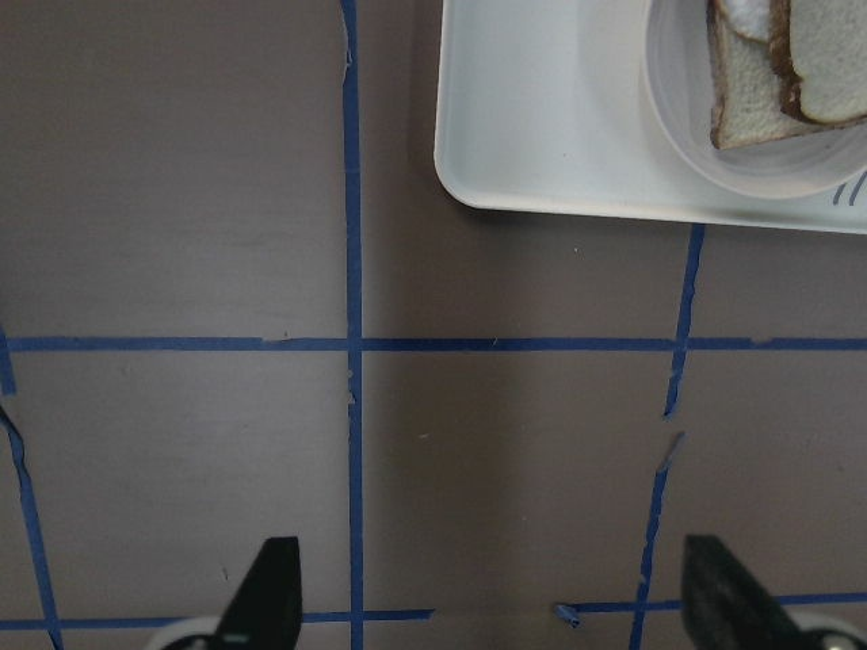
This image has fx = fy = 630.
Prompt: how far is the plate near (793,168) off the gripper line vertically in the hand cam
Measure in cm. Use a full sentence.
Response: To line the gripper up with the plate near (793,168) in its own frame, it must move 13.5 centimeters up.

Prompt: Left or right: which way must the jaws travel to line up with the plate near (793,168)? Use a full sentence.
Response: Relative to my fingers, the plate near (793,168) is on my right.

Prompt: would 53 centimeters of forward travel leave the gripper short of the plate near (793,168)
Response: Nope

Prompt: I need to point straight at the bread near (817,34). How much left/right, how much up/down? Measure in cm. Use a full sentence.
Response: To aim the arm at the bread near (817,34), jog it 20.8 centimeters right and 20.4 centimeters up.

Prompt: Forward distance along the tool axis, fingertips to the bread near (817,34)? Measure in cm. Use a full sentence.
Response: Along where the gripper points, the separation between its tips and the bread near (817,34) is 23.0 centimeters.

